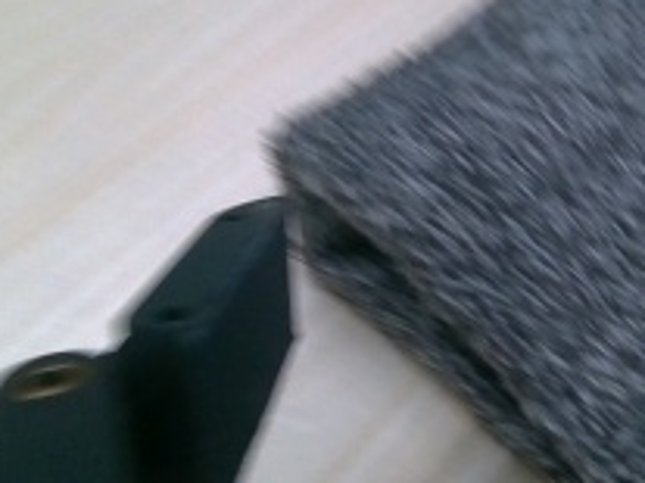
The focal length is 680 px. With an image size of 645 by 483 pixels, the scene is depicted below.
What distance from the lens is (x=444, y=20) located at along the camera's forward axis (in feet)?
0.704

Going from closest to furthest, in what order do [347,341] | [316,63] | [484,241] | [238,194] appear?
1. [484,241]
2. [347,341]
3. [238,194]
4. [316,63]

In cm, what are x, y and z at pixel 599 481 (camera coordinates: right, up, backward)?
(5.4, -4.7, -12.7)

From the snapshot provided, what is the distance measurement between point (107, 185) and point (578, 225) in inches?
4.83

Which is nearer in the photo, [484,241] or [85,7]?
[484,241]

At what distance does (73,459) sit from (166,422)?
0.043 feet

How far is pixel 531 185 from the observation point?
0.474 ft

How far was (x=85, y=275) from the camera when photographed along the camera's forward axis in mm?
178

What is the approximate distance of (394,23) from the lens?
215 millimetres

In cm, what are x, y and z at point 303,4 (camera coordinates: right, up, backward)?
(-0.5, 7.7, -22.2)

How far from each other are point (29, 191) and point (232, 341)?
0.132 metres

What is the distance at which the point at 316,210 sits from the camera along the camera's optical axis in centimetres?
15.7

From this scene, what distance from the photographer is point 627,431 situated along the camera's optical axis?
12.8 centimetres

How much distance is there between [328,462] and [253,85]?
0.366ft

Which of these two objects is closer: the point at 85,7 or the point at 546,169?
the point at 546,169

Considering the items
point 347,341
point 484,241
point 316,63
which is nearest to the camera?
point 484,241

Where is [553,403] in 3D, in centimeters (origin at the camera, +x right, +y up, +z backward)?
(4.6, -3.3, -13.1)

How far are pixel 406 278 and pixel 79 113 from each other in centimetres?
11.5

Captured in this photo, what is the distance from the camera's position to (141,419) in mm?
76

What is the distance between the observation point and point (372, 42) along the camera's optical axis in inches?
8.30

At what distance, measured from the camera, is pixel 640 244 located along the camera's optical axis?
0.142 meters
